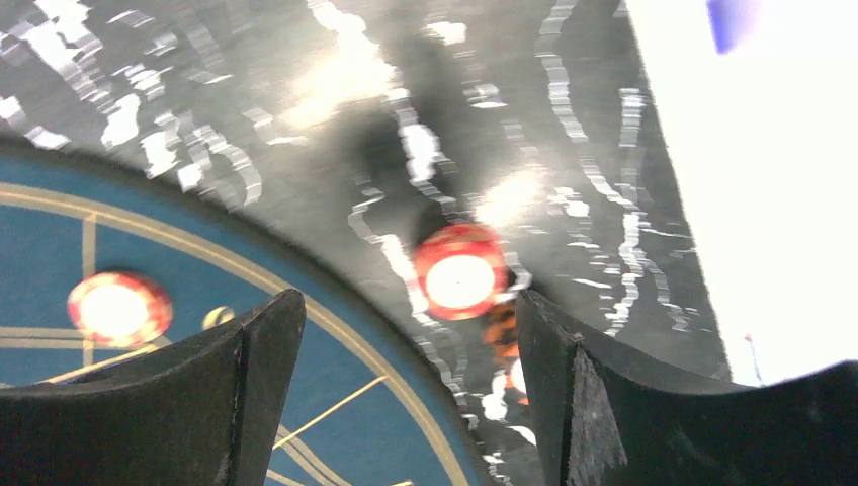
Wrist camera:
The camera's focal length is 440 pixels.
Question: Do you know how wide the red-and-cream chip at pixel (120, 306) is?
[A] 5 centimeters [B] 8 centimeters
Answer: A

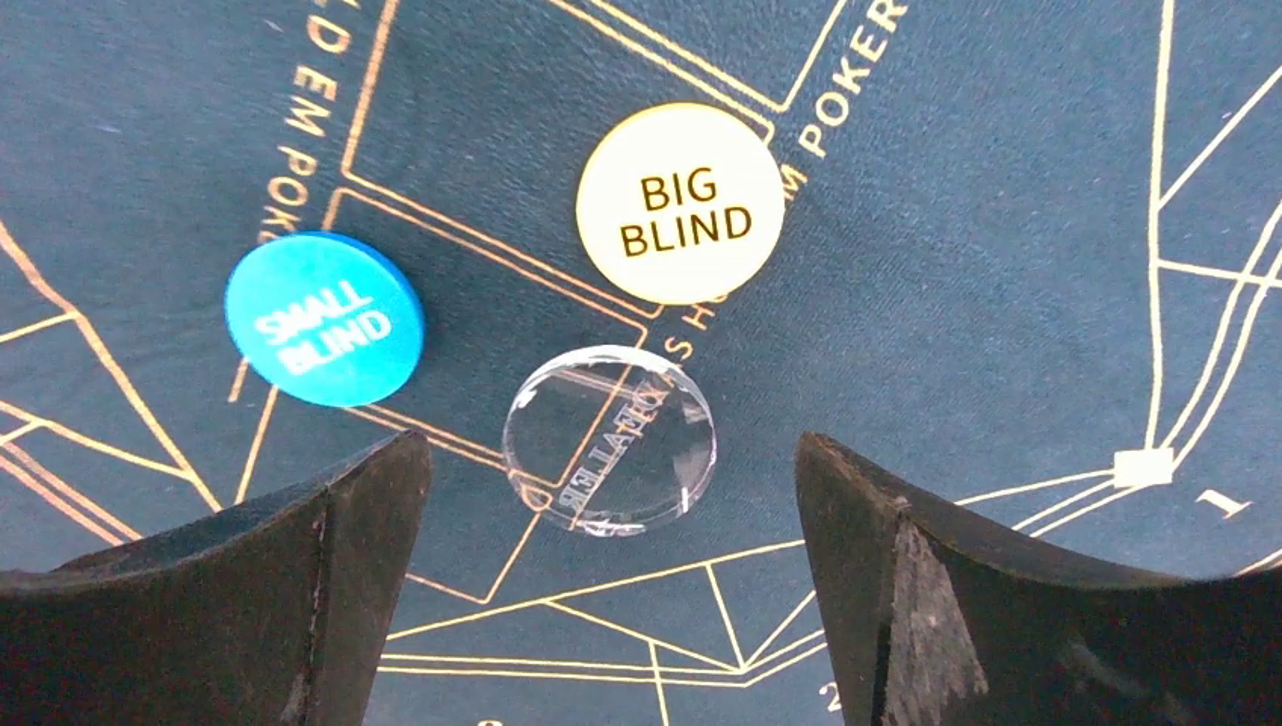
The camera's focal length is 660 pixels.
Question: Do you know how wide the yellow button is?
[A] 5 centimeters [B] 2 centimeters
Answer: A

